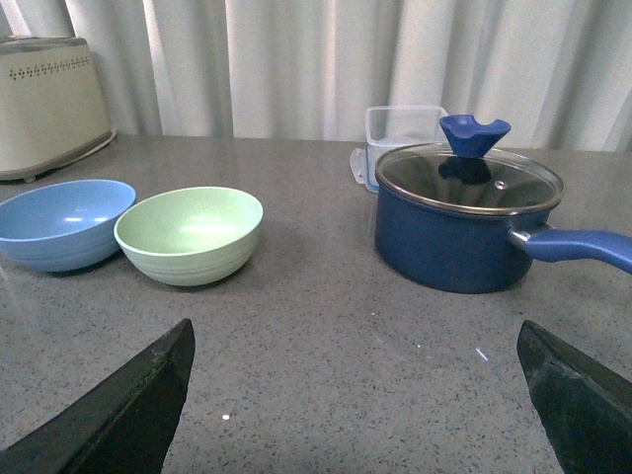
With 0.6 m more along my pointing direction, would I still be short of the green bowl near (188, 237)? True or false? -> false
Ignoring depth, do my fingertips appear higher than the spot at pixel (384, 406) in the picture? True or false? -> True.
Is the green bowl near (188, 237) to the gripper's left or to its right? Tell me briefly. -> Left, no doubt.
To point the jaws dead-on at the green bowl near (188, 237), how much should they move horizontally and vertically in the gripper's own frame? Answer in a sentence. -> Move 0.149 m to the left and 0.141 m down.
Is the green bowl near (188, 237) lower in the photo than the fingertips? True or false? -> False.
